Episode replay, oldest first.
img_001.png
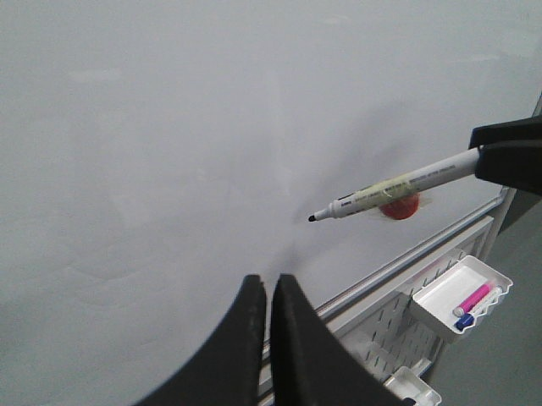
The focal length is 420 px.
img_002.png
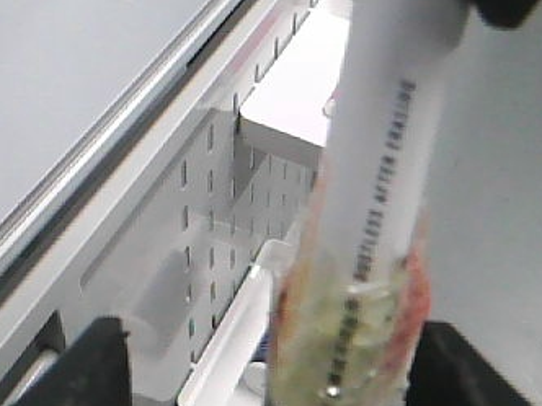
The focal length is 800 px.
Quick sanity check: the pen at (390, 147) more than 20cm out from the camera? Nope
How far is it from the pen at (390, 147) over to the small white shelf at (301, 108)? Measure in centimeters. The vector from the pen at (390, 147) to the small white shelf at (301, 108) has a length of 51.7cm.
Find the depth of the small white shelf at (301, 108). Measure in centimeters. Along the camera's viewing axis, the small white shelf at (301, 108) is 61.8cm out.
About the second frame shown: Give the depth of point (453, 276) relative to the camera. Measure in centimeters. From the lens, point (453, 276) is about 147.2cm away.
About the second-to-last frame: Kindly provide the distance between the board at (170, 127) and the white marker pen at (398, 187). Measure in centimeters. Taking depth into account, the board at (170, 127) and the white marker pen at (398, 187) are 15.3cm apart.
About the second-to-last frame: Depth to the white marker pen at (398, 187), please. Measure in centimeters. The camera is separated from the white marker pen at (398, 187) by 28.0cm.
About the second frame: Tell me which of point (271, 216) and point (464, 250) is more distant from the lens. Checking point (271, 216) against point (464, 250), the farther from the camera turns out to be point (464, 250).
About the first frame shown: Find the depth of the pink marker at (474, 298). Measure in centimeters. The scene depth at the pink marker at (474, 298) is 68.6cm.
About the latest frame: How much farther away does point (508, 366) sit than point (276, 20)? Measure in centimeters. The additional distance from the camera to point (508, 366), beyond point (276, 20), is 74.4cm.
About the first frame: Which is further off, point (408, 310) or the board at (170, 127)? Of point (408, 310) and the board at (170, 127), the one farther from the camera is point (408, 310).
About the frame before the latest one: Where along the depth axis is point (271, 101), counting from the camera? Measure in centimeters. The depth of point (271, 101) is 26.3cm.
